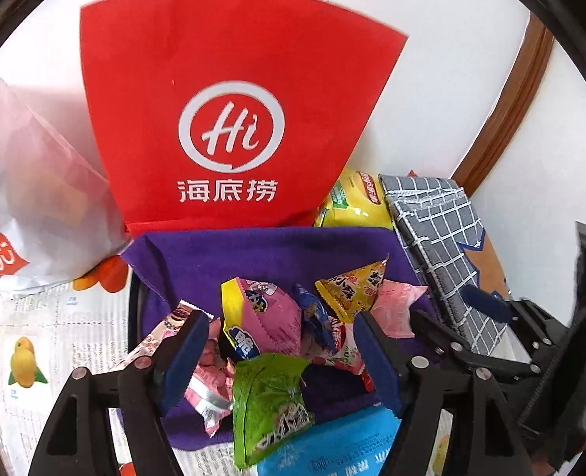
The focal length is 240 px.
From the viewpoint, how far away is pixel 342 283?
26.0 centimetres

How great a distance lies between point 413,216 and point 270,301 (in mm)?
256

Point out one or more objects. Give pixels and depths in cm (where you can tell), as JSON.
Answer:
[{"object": "purple cloth", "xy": [246, 253], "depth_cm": 27.3}, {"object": "blue packet", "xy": [315, 324], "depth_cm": 21.9}, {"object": "white plastic bag", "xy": [24, 199]}, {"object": "pink-and-yellow packet", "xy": [264, 320], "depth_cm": 17.1}, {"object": "red paper bag", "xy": [231, 117], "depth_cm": 15.9}, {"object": "green packet", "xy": [266, 402], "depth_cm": 12.1}]

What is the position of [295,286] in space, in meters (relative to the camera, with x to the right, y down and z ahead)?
(0.003, 0.054, 0.265)

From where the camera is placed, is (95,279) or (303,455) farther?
(95,279)

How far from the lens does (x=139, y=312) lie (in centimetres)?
19.0

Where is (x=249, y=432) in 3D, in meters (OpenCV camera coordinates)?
(-0.025, 0.117, 0.108)

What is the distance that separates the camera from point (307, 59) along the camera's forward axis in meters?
0.131

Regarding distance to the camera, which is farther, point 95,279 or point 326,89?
point 95,279

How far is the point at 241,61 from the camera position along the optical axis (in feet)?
0.408

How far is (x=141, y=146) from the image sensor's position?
151 millimetres

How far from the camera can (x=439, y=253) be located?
1.117 ft

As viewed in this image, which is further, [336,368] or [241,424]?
[336,368]

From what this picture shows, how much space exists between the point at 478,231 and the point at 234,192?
1.544 feet

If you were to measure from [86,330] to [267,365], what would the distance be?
207 mm

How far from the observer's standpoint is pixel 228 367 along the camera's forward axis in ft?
0.527

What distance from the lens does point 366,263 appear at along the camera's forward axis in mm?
314

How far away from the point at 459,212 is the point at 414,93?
0.773 ft
